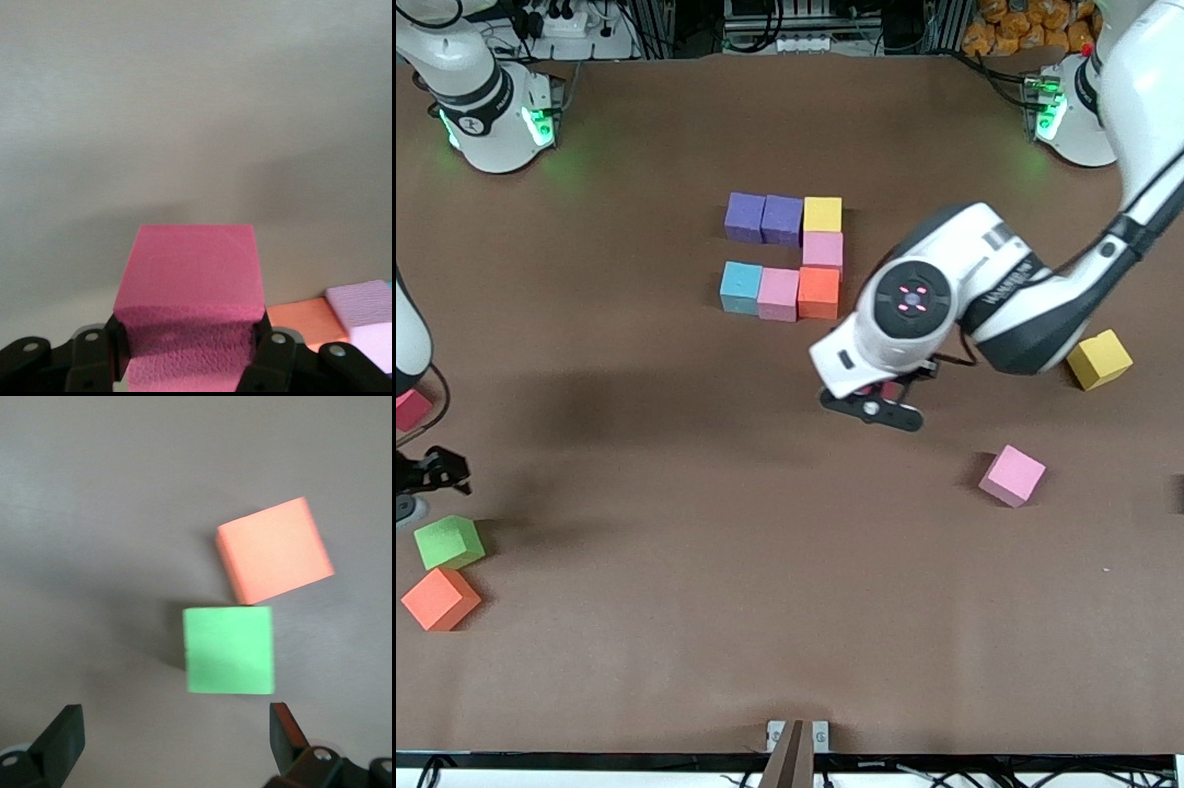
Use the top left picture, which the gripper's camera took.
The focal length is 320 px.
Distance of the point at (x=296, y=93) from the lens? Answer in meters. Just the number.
0.257
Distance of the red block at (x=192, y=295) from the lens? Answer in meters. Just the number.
0.126
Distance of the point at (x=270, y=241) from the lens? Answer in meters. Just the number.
0.304
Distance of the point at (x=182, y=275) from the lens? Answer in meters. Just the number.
0.136
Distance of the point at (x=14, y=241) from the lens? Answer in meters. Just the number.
0.305
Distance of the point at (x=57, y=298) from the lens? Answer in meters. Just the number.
0.327
